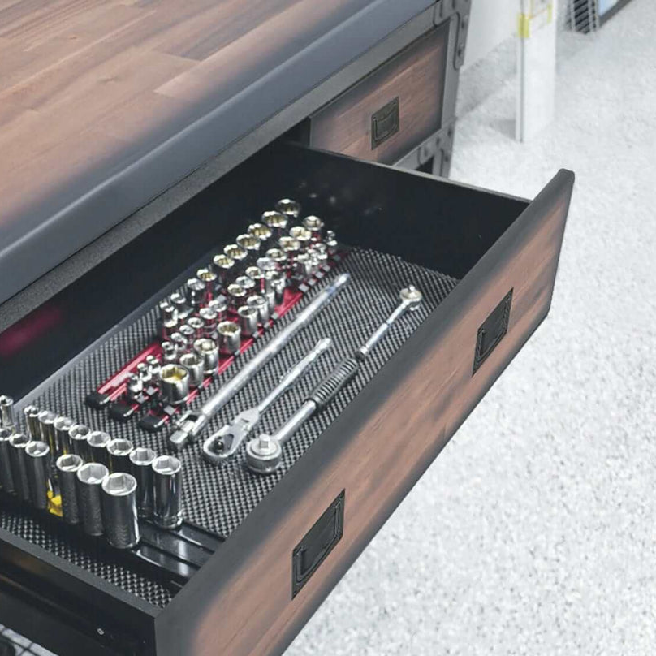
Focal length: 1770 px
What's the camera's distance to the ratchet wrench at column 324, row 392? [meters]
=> ~1.84 meters
